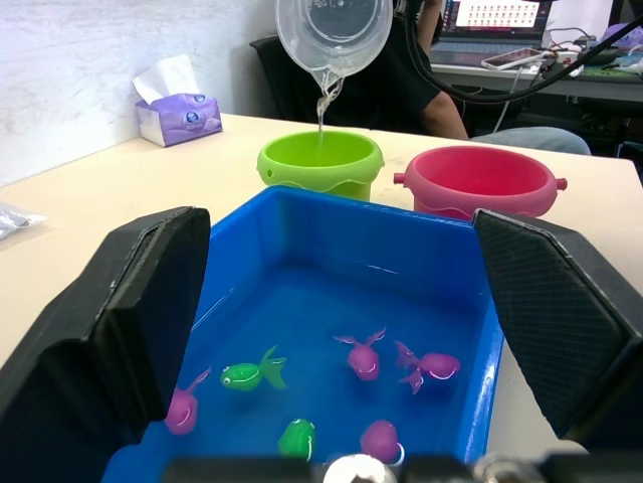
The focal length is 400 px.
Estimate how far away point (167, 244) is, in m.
0.070
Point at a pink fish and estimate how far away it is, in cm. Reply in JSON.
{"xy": [440, 366], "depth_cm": 23.6}
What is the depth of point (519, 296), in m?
0.079
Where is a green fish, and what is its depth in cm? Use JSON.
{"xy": [242, 376], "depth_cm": 23.0}
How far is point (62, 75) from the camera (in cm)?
62.0
